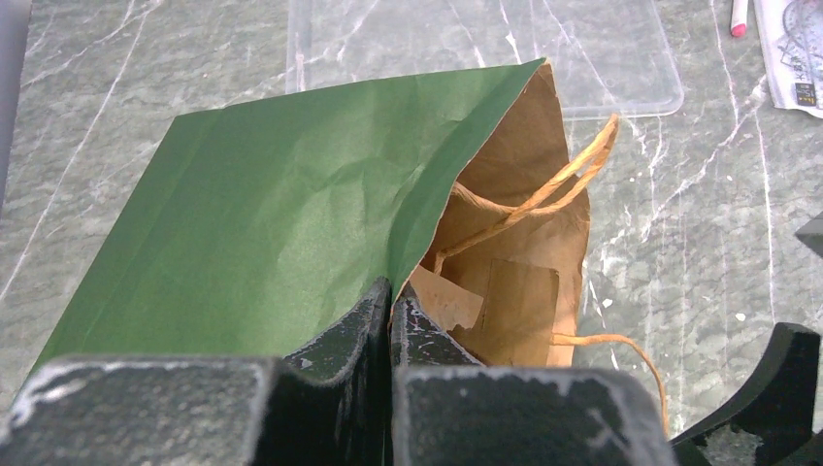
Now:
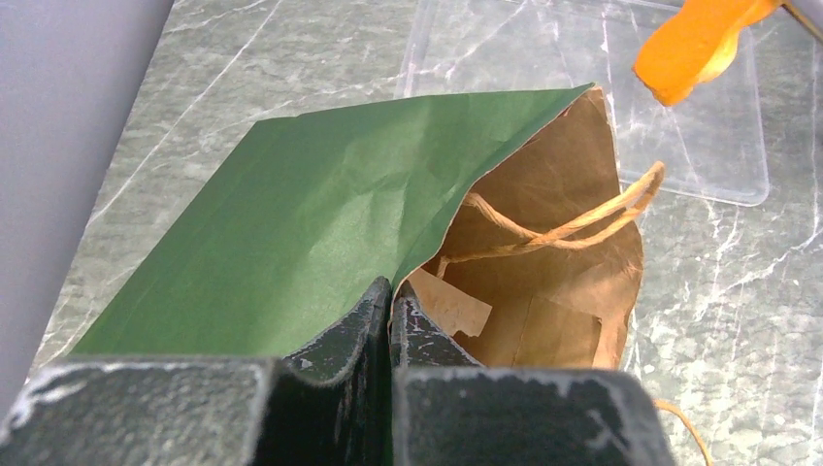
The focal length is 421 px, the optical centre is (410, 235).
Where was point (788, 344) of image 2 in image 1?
[734, 240]
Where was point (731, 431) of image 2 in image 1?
[698, 341]
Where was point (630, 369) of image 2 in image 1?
[589, 308]
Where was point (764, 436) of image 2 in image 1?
[729, 337]
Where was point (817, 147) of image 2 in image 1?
[722, 38]
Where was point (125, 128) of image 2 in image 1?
[5, 200]
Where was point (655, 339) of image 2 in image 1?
[607, 271]
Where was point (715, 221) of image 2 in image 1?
[641, 138]
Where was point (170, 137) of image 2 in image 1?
[58, 197]
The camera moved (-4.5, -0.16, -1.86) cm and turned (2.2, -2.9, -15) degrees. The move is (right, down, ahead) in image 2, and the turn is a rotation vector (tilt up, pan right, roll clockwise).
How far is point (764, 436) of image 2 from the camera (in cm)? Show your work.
Match in image 1: (729, 337)
Lens distortion: small
Corrected for the turn = (729, 337) rotated by (-2.2, 2.9, 15) degrees = (726, 445)
Parallax in x = 726 - 764 = -38 px
Pixels from centre = 726 - 410 = 316 px
Depth = (focal length × move right - pixels from centre × move ahead) / parallax = (421 × (-4.5) - 316 × (-1.86)) / (-38) = (-1894.5 - (-587.76)) / (-38) = -1306.74 / (-38) = 34.4 cm
